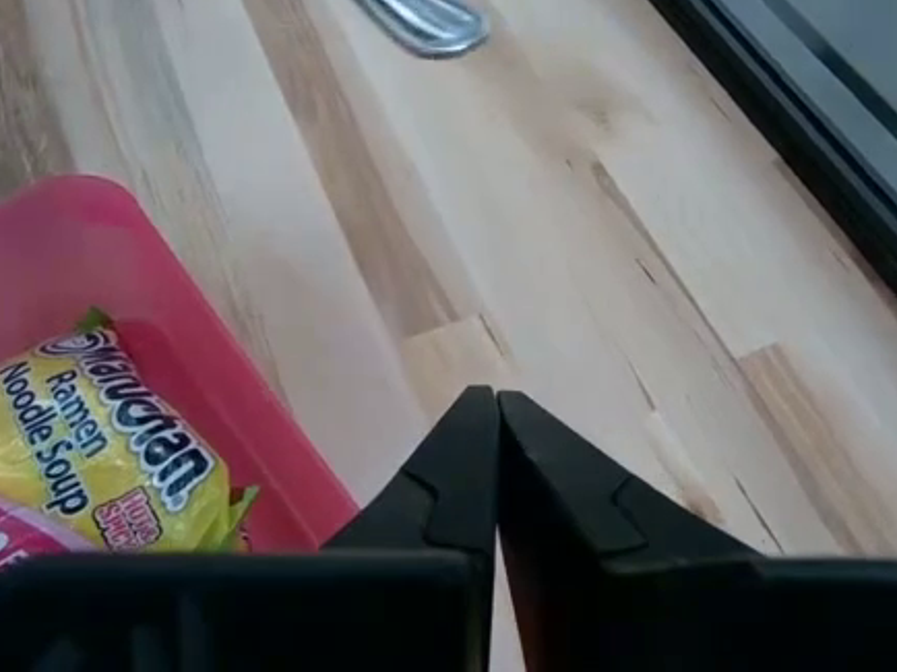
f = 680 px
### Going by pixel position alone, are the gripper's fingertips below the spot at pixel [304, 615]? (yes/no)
No.

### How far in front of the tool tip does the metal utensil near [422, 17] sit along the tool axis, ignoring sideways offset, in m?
Around 0.297 m.

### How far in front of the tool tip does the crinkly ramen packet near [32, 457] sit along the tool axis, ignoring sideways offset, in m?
Around 0.048 m.

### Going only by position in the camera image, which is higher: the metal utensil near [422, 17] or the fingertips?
The metal utensil near [422, 17].

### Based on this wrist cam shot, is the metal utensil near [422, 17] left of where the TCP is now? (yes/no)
Yes.

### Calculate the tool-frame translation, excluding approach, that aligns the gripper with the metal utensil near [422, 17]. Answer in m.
Left: 0.018 m, then up: 0.073 m.

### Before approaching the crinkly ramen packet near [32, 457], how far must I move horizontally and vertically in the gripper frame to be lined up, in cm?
Left: 11.2 cm, then down: 4.0 cm.

